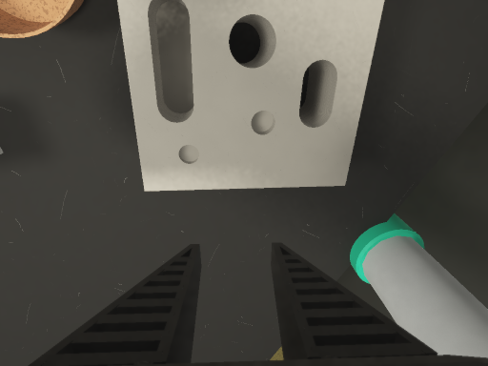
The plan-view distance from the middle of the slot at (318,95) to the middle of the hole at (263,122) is 2 in.
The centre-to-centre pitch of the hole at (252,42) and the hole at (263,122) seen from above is 2 in.
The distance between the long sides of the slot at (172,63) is 1 in.
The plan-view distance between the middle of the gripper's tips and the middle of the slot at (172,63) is 3 in.
